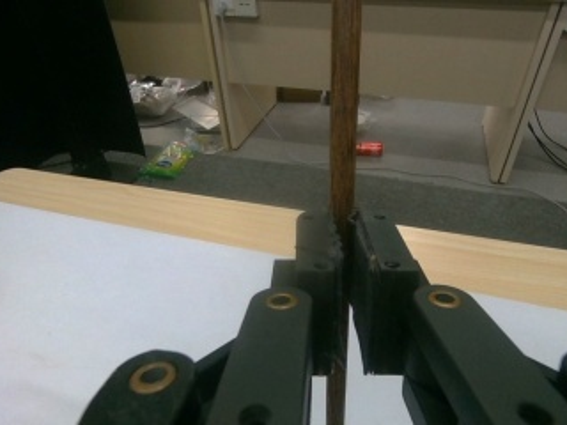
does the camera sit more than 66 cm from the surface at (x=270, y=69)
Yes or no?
yes
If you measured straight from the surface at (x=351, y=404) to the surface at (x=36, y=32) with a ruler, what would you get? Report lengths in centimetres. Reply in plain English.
The straight-line distance between the surface at (x=351, y=404) and the surface at (x=36, y=32) is 137 cm.
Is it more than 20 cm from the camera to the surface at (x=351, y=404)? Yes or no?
yes
